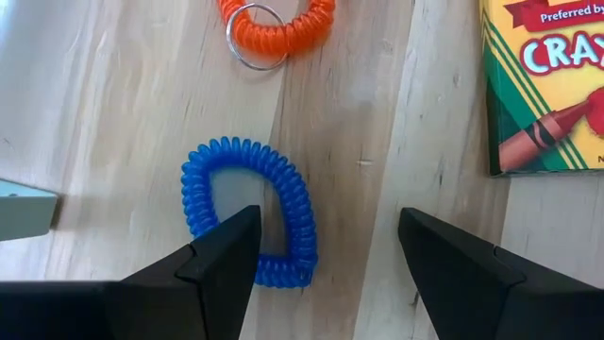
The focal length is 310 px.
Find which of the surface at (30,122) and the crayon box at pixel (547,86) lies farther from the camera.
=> The surface at (30,122).
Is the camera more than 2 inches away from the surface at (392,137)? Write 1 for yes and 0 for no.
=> 1
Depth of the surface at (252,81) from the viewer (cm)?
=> ~11.7 centimetres.
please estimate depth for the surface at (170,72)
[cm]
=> ~12.0 centimetres.
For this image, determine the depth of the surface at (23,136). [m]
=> ~0.125 metres.
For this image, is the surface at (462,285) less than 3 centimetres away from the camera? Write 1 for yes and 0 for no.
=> 0
